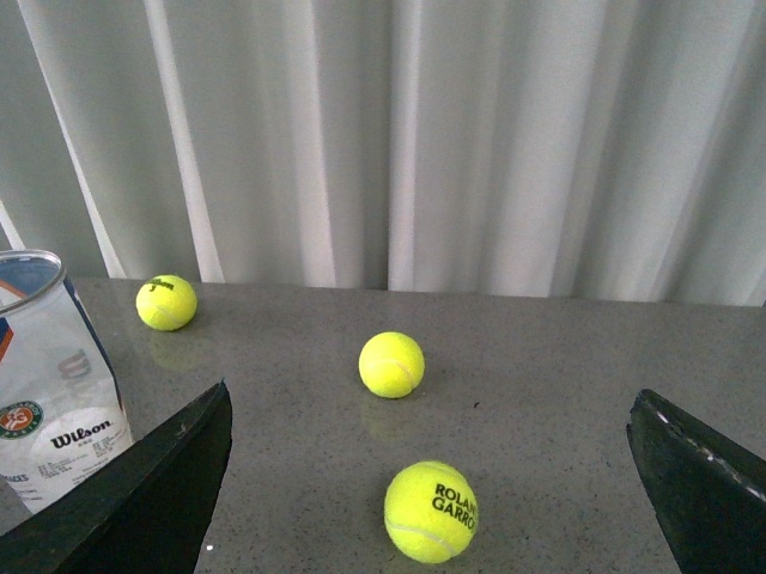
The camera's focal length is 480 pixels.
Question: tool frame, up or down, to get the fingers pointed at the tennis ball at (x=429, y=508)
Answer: down

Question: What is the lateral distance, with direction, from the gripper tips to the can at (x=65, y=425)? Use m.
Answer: 0.188 meters left

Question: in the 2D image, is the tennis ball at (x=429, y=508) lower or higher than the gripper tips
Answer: lower

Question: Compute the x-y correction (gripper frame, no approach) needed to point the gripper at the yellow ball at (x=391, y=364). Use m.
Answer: 0.001 meters left, then 0.224 meters down

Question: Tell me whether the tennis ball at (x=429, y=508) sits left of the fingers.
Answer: nope

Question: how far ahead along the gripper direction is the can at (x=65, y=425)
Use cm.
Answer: 11.7 centimeters

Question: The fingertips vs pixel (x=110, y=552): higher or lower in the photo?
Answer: higher

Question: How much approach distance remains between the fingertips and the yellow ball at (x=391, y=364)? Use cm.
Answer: 29.3 centimeters

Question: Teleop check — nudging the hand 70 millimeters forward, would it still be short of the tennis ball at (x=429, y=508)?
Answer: yep

